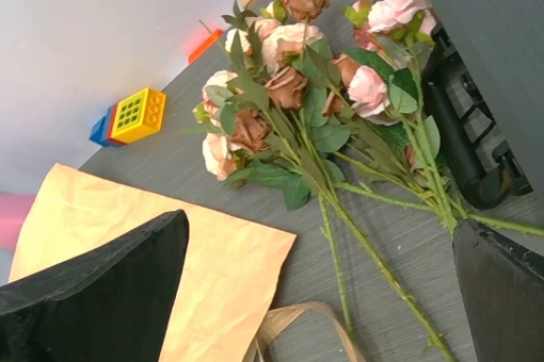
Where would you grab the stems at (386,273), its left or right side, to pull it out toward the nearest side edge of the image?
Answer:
right
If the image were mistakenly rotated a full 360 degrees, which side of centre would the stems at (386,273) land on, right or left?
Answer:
right
